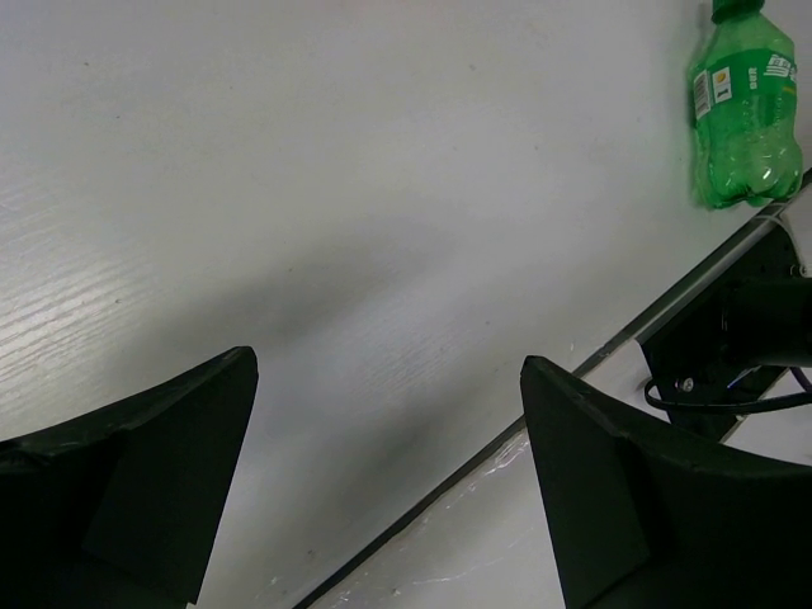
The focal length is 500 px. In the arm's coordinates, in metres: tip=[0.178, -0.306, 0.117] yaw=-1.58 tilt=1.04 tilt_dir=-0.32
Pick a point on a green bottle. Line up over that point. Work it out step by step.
Green bottle: at (742, 79)
Spot straight below the gripper: (295, 357)
Gap right in the picture ~ 0.287 m
Gap up in the picture ~ 0.189 m
Picture right, in the arm's axes = (cos(yaw), sin(yaw)) = (cos(-1.58), sin(-1.58)) = (-0.009, -1.000)
Picture up, in the arm's axes = (-sin(yaw), cos(yaw)) = (1.000, -0.009)
Move = gap right * picture right + gap up * picture up = 0.287 * (-0.009, -1.000) + 0.189 * (1.000, -0.009) = (0.186, -0.289) m
Goal = tip + move = (0.178, -0.306) + (0.186, -0.289) = (0.364, -0.595) m
Length of the move = sqrt(0.186**2 + (-0.289)**2) = 0.344 m
Lined up before moving (within 0.02 m)? 0.344 >= 0.02, so no
